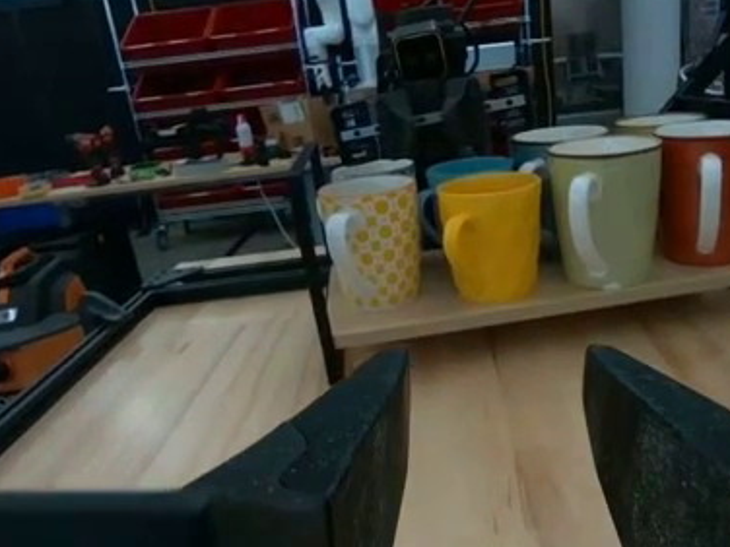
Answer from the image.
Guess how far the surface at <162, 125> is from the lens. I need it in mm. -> roughly 4681 mm
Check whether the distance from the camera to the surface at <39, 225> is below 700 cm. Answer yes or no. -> yes
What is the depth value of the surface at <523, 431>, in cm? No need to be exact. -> roughly 42 cm
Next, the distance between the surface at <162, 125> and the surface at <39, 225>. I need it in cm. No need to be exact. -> roughly 118 cm
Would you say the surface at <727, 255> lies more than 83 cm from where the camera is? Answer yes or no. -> no
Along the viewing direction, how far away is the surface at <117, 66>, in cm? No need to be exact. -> roughly 490 cm
